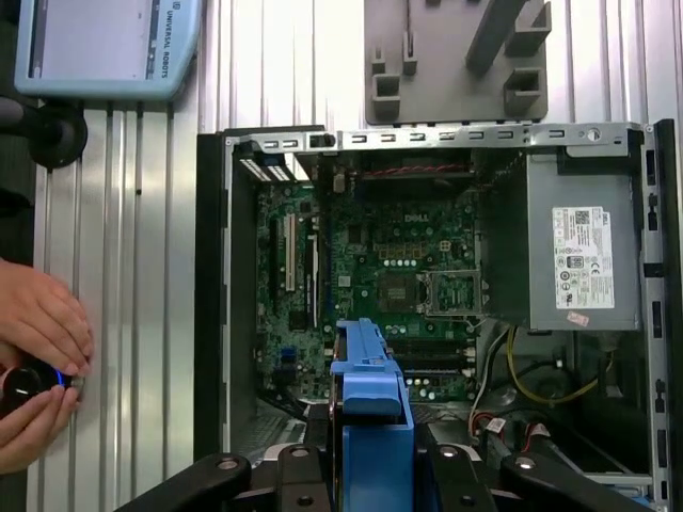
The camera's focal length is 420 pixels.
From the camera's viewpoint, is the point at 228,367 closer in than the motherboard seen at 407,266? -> Yes.
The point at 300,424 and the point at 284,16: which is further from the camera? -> The point at 284,16.
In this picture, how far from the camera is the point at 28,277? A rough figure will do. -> ~50 cm.
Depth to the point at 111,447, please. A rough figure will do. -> ~51 cm.
